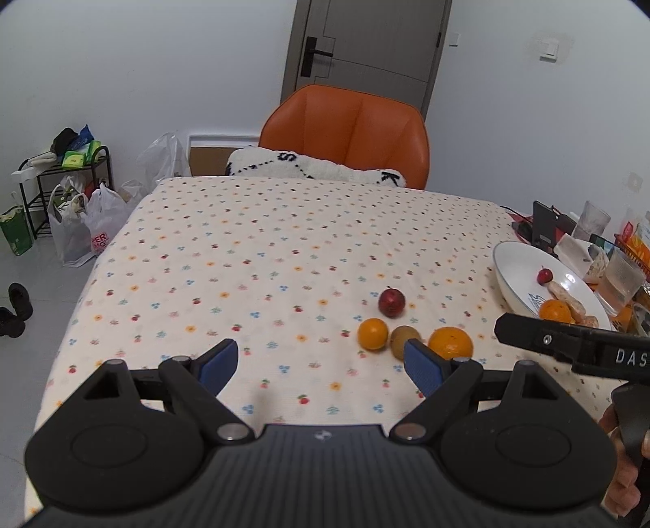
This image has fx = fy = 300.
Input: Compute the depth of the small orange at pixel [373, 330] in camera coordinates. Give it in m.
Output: 0.226 meters
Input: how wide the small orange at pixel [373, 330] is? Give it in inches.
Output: 0.9 inches
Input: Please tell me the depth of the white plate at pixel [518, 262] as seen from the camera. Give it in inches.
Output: 14.2 inches
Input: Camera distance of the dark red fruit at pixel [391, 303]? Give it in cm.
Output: 26.1 centimeters
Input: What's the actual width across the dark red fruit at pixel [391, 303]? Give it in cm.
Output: 2.5 centimeters
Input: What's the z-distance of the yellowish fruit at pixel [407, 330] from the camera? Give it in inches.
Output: 9.0 inches
